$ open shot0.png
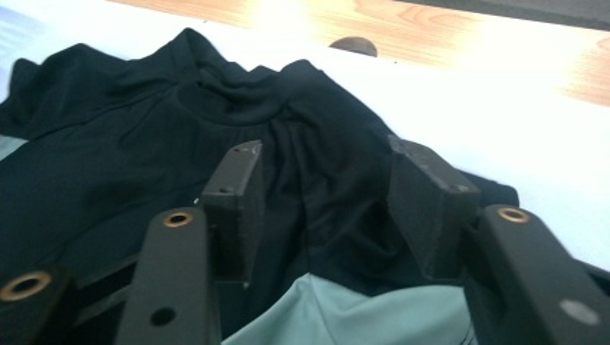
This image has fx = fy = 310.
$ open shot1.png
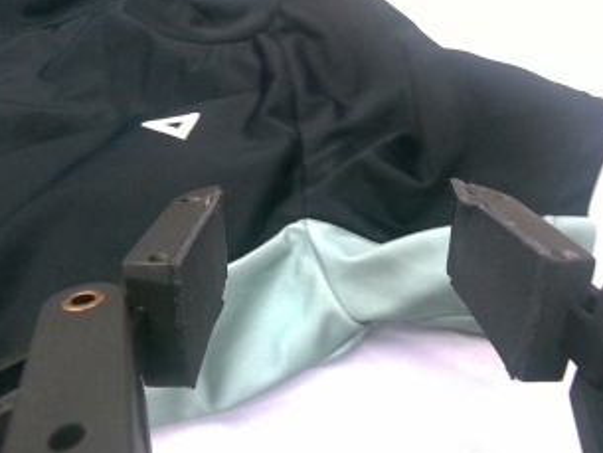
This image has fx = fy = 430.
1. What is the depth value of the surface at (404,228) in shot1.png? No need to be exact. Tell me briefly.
16 cm or so.
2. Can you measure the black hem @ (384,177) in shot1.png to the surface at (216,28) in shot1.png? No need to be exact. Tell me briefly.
The distance is about 13 cm.
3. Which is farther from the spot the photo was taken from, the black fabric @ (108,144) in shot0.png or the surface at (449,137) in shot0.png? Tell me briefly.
The farther one is the black fabric @ (108,144) in shot0.png.
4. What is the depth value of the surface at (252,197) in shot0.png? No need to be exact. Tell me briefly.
I'd estimate 9 cm.
